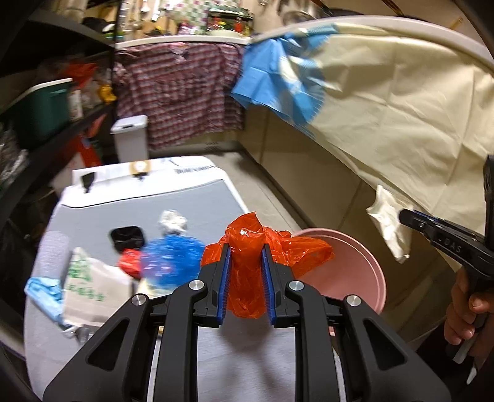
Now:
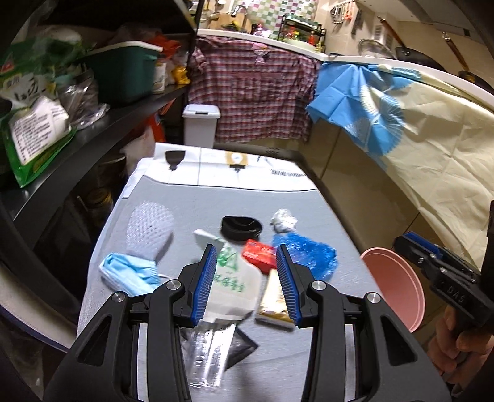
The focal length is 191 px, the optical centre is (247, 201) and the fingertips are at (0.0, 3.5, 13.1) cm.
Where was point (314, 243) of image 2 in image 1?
[185, 244]
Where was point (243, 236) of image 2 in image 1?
[125, 246]
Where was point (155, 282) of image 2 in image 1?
[61, 297]
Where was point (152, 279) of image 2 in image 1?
[59, 295]
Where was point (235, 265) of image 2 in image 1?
[87, 276]
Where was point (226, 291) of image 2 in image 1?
[84, 300]
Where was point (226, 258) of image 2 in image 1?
[77, 270]
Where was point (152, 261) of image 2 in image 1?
[57, 279]
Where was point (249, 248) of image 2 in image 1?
[125, 257]
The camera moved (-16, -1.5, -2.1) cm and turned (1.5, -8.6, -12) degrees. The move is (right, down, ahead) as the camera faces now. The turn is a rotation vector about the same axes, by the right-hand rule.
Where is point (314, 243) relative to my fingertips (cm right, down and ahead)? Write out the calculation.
Match in image 1: (185, 244)
Lens distortion: too large to triangulate
Estimated depth ≈ 26.7 cm
Right of the camera ≈ 10.0 cm
Down from the camera ≈ 6.2 cm
From the fingertips = (right, down, depth) - fingertips = (10.0, 6.2, 26.7) - (0.0, 3.5, 13.1) = (10.0, 2.7, 13.6) cm
Between the fingers? no
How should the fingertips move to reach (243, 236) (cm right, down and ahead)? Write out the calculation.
Match in image 1: (125, 246)
Lens distortion: too large to triangulate
Estimated depth ≈ 30.4 cm
Right of the camera = (x - centre x) · depth / focal length = (243 - 247) · 30.4 / 191 = -0.6 cm
Down from the camera = (y - centre y) · depth / focal length = (236 - 201) · 30.4 / 191 = 5.6 cm
From the fingertips = (right, down, depth) - fingertips = (-0.6, 5.6, 30.4) - (0.0, 3.5, 13.1) = (-0.6, 2.1, 17.3) cm
Between the fingers? no
